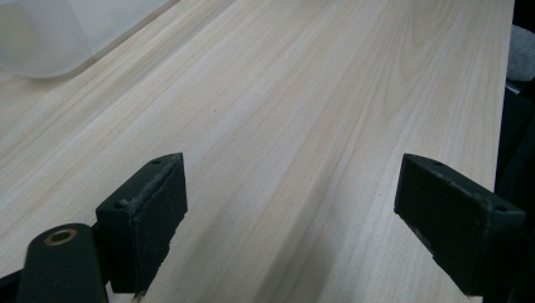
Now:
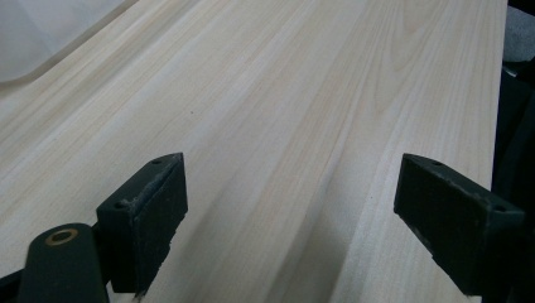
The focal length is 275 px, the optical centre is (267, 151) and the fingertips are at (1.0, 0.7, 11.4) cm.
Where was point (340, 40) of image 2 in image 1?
[352, 51]
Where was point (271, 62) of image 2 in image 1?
[289, 68]
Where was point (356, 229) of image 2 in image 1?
[365, 223]
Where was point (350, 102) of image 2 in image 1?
[361, 107]
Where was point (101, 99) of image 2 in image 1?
[133, 95]
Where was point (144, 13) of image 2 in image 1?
[173, 20]
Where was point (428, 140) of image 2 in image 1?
[434, 145]
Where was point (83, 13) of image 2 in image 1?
[122, 18]
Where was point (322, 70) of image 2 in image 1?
[335, 77]
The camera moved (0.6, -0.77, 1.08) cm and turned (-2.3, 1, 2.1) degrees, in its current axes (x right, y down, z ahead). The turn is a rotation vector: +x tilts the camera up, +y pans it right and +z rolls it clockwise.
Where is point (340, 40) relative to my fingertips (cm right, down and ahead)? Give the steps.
Match in image 1: (352, 51)
Lens distortion: small
Corrected for the turn = (352, 51) rotated by (2.3, -1, -2.1) degrees = (344, 36)
Parallax in x = 344 − 340 = 4 px, too small to triangulate
Depth ≈ 18.4 cm
Right of the camera = (x − centre x) × depth ÷ focal length = (340 − 267) × 18.4 ÷ 275 = 4.9 cm
Down from the camera = (y − centre y) × depth ÷ focal length = (40 − 151) × 18.4 ÷ 275 = -7.4 cm
Offset = (right, down, depth) − fingertips = (4.9, -7.4, 18.4) − (1.0, 0.7, 11.4) = (3.9, -8.1, 7.0) cm
Is that point where the fingertips would close? no
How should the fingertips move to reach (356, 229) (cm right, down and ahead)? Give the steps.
Match in image 1: (365, 223)
Lens distortion: small
Corrected for the turn = (365, 223) rotated by (2.3, -1, -2.1) degrees = (361, 207)
Parallax in y = 207 − 229 = -22 px
Pixels from centre = 207 − 151 = 56 px
Depth = (focal length × move down − pixels from centre × move ahead) ÷ parallax = (275 × (-0.77) − 56 × 1.08) ÷ (-22) = (-211.75 − 60.48) ÷ (-22) = -272.23 ÷ (-22) = 12.4 cm
Right of the camera = (x − centre x) × depth ÷ focal length = (356 − 267) × 12.4 ÷ 275 = 4.0 cm
Down from the camera = (y − centre y) × depth ÷ focal length = (229 − 151) × 12.4 ÷ 275 = 3.5 cm
Offset = (right, down, depth) − fingertips = (4.0, 3.5, 12.4) − (1.0, 0.7, 11.4) = (3.0, 2.8, 1.0) cm
Is that point where the fingertips would close? no
